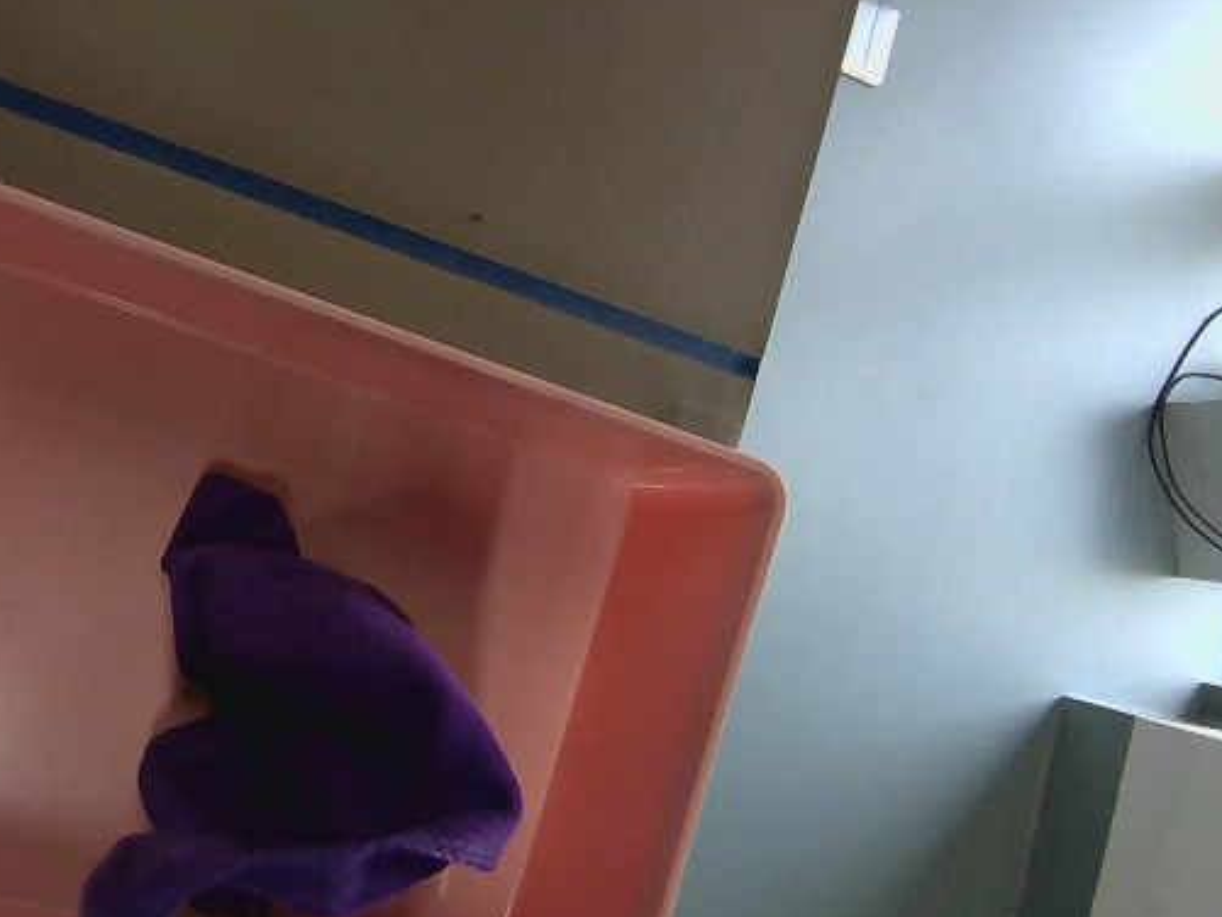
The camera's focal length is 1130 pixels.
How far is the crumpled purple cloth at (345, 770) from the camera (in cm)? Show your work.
Real span ≈ 14.2 cm
Opposite edges: (170, 729), (521, 812)
Apparent span = sqrt((521 - 170)^2 + (812 - 729)^2) = 361 px
Depth = focal length * real span / apparent span = 1130 * 14.2 / 361 = 44.4 cm
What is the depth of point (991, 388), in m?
1.446
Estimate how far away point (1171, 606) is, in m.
1.529
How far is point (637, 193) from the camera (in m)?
0.483
